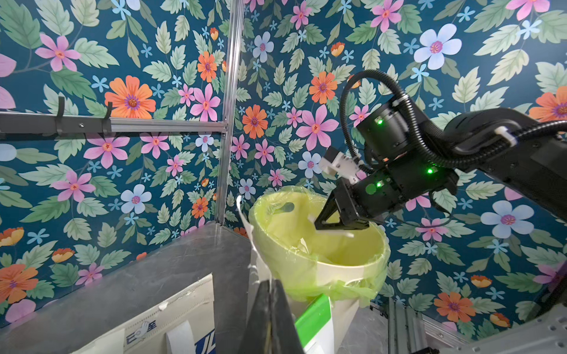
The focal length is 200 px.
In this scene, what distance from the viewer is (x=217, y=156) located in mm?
830

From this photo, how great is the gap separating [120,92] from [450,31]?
0.795 metres

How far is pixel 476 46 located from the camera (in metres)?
0.445

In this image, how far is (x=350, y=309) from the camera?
0.342m

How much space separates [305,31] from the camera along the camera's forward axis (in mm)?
612

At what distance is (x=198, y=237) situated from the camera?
0.786m

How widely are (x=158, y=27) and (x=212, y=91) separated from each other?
223 mm

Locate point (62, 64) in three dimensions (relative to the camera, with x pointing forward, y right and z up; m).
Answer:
(0.392, -0.418, 0.212)

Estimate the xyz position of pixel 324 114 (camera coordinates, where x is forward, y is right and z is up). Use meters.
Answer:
(0.632, 0.161, 0.192)

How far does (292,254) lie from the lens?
30.4cm

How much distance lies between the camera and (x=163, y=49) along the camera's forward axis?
54.3 cm

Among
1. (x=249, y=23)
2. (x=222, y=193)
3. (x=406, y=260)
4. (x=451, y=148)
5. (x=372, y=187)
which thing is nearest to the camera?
(x=451, y=148)

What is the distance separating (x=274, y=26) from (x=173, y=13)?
0.994ft

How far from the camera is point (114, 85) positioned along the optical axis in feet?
1.552

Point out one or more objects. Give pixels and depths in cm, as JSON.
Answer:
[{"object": "green-lined bin", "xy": [337, 269], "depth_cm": 28.6}]

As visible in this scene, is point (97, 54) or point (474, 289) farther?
point (474, 289)

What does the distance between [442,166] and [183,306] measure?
1.110 feet

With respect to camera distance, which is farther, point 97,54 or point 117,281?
point 117,281
